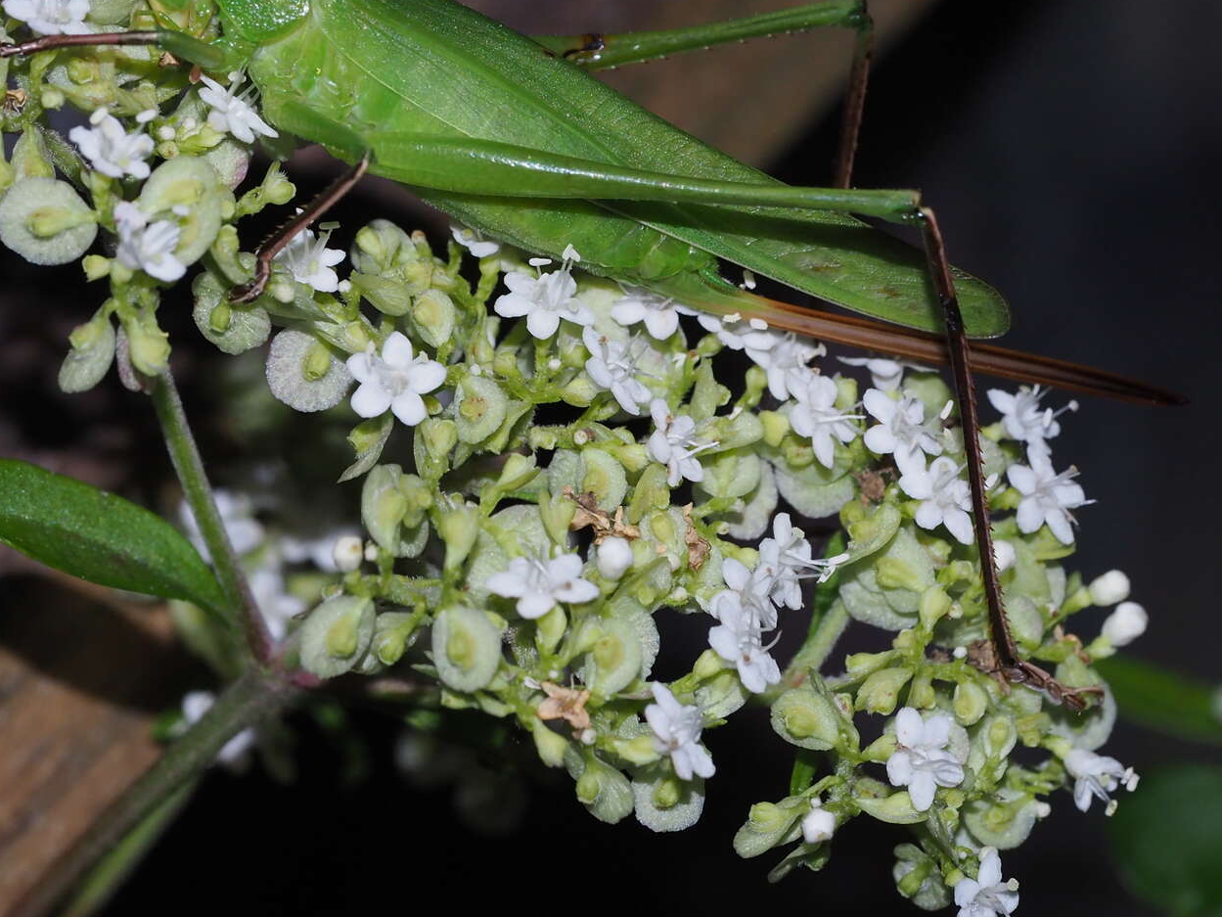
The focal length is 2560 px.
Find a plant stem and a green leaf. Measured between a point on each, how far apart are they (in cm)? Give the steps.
Plant stem: pixel (209, 513), depth ≈ 10.6 cm
Green leaf: pixel (75, 531), depth ≈ 10.0 cm
Difference in the image plane ≈ 0.5 cm
Depth difference = 10.6 − 10.0 = 0.6 cm
Distance = √(difference in the image plane² + depth difference²) = √(0.5² + 0.6²) = 0.8 cm
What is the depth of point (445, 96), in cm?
12.8
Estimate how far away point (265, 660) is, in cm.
10.6
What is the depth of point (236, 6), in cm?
12.7
